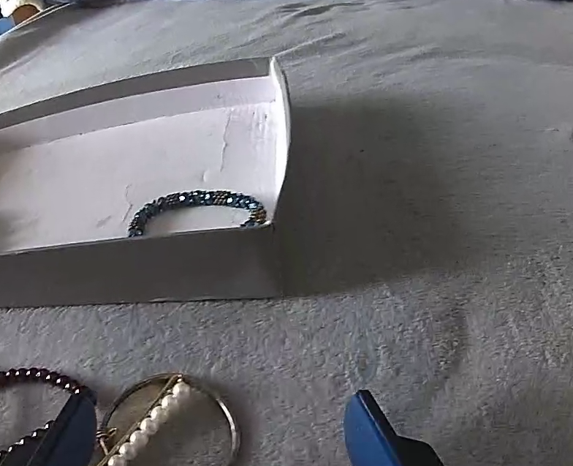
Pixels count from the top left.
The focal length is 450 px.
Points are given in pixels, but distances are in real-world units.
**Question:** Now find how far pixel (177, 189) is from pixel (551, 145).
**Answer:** 0.242 metres

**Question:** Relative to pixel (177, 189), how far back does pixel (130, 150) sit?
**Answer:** 0.044 metres

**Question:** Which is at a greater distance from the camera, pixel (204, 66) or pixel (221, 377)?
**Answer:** Pixel (204, 66)

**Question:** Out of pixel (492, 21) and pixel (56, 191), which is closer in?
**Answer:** Pixel (56, 191)

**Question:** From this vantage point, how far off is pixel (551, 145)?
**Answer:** 0.260 metres

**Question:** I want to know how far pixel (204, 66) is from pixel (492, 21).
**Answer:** 0.450 metres

